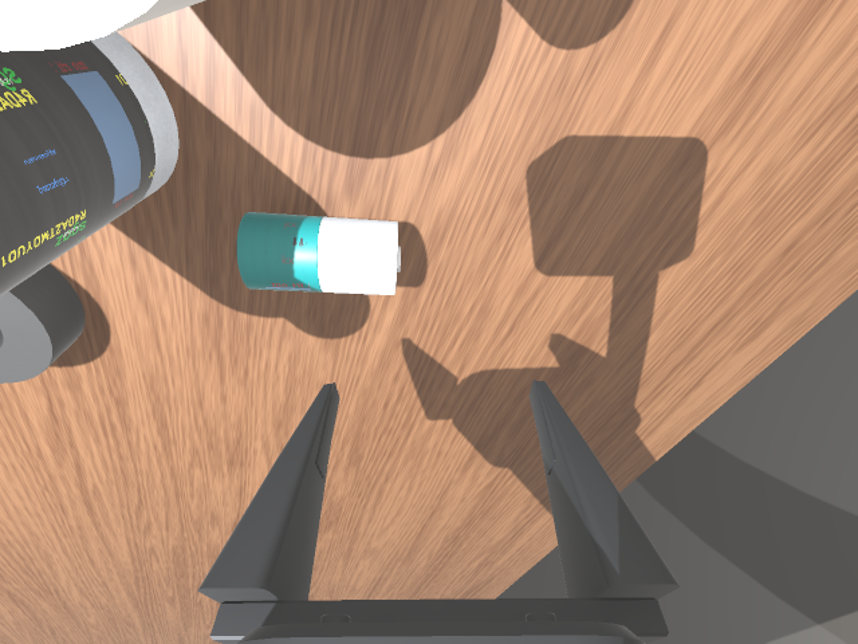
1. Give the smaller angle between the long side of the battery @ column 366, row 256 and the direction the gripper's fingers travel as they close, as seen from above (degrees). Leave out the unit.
7
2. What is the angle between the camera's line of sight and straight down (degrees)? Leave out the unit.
38
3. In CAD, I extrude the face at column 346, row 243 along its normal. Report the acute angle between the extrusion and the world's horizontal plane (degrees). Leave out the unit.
43
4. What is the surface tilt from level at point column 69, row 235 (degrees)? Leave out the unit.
89
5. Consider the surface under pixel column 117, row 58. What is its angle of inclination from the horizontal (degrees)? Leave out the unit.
90
